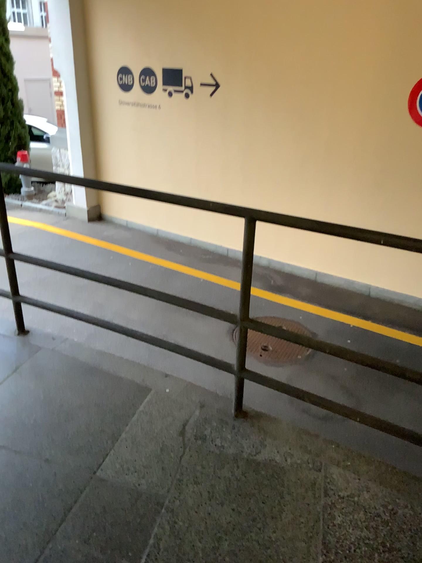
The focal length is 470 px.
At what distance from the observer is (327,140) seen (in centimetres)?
495

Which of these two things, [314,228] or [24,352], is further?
[24,352]

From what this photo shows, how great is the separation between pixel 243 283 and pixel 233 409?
66 cm

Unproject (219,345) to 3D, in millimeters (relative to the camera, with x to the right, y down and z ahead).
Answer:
(87, 633, 4215)

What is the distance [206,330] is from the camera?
14.6ft

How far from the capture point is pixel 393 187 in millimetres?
4691

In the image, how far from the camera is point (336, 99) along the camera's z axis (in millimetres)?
4758

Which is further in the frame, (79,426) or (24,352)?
(24,352)

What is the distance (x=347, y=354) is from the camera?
168 cm

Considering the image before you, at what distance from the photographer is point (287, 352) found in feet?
13.7

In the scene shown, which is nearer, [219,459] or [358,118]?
[219,459]

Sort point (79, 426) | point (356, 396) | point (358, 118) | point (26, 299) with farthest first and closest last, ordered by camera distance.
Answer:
1. point (358, 118)
2. point (356, 396)
3. point (26, 299)
4. point (79, 426)

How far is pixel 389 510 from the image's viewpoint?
1.64 meters

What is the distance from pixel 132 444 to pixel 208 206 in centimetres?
100

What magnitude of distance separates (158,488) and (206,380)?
1.77 metres

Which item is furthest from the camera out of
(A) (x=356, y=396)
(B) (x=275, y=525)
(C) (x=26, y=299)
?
(A) (x=356, y=396)

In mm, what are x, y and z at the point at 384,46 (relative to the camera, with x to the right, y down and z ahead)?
(1606, -2108, 4281)

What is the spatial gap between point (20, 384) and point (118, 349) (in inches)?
62.5

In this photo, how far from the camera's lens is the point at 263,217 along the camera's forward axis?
160 cm

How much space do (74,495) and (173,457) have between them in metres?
0.38

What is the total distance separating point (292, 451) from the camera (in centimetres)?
186

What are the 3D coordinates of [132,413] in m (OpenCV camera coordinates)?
(-0.34, 0.60, 2.04)

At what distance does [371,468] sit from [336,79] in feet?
13.2
